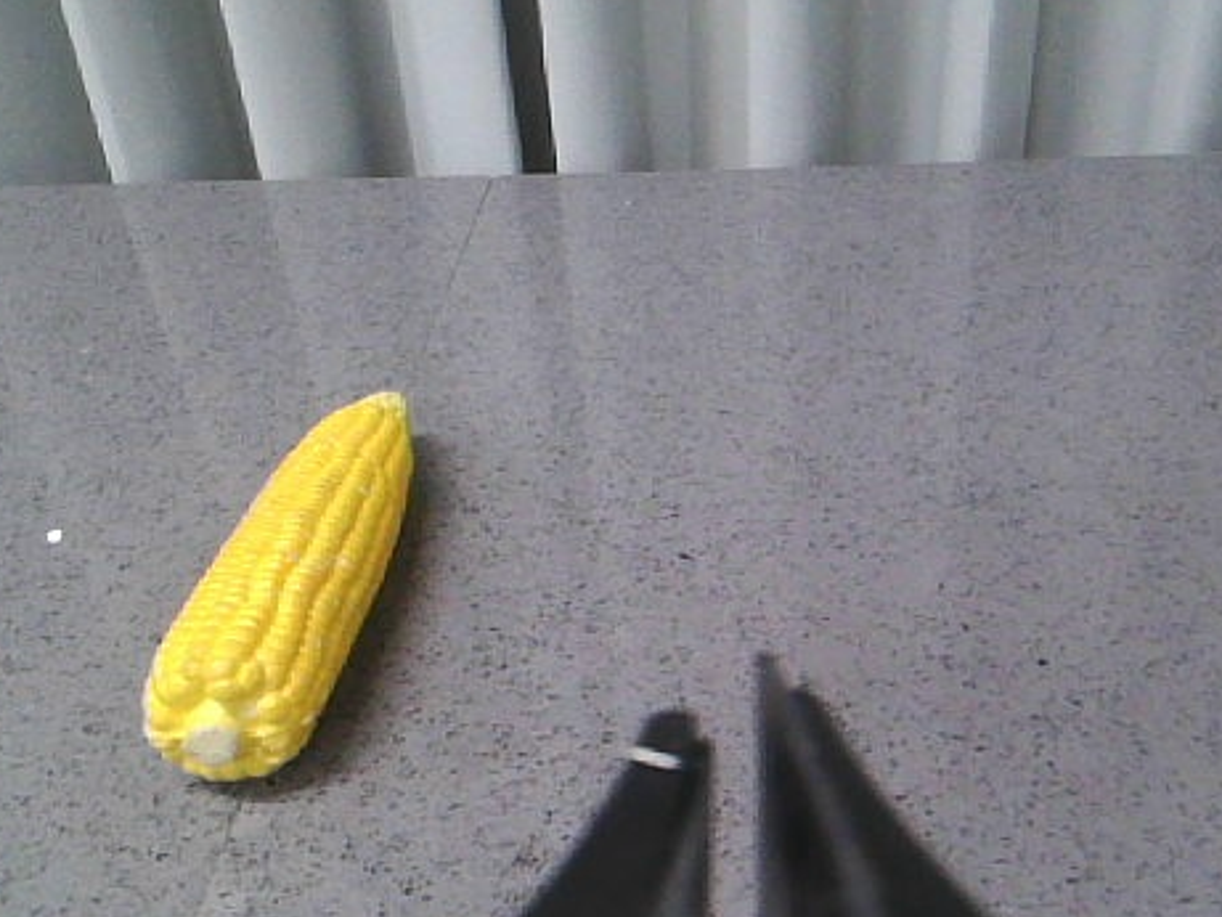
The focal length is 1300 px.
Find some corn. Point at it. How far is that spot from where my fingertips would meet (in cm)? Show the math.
Where the fingertips would meet: at (749, 804), depth ≈ 11.7 cm
Corn: at (250, 661), depth ≈ 35.4 cm
Forward = object depth - fingertip depth = 35.4 - 11.7 = 23.7 cm
Right of the fingertips ≈ -12.9 cm
Down from the fingertips ≈ 2.6 cm
Distance = √(forward² + right² + down²) = √(23.7² + (-12.9)² + 2.6²) = 27.1 cm
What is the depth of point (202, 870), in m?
0.353
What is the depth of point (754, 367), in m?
0.567
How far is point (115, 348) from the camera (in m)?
0.598
